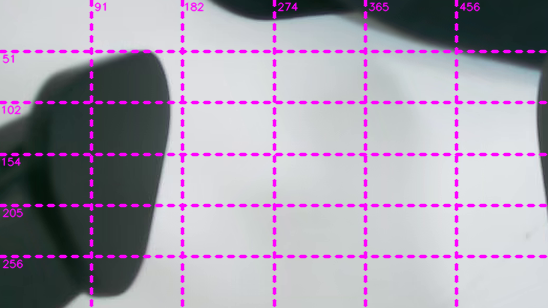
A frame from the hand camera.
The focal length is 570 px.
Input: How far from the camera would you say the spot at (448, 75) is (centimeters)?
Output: 15.7 cm
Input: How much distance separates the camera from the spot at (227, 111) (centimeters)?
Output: 16.9 cm
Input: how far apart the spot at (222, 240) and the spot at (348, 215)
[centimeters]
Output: 3.5 cm
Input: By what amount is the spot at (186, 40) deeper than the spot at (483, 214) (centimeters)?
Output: 3.1 cm
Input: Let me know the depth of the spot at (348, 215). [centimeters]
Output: 15.4 cm
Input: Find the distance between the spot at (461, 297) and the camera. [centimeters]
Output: 14.3 cm
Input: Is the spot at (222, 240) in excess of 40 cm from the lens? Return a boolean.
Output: false
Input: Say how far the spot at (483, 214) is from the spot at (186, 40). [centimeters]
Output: 10.1 cm
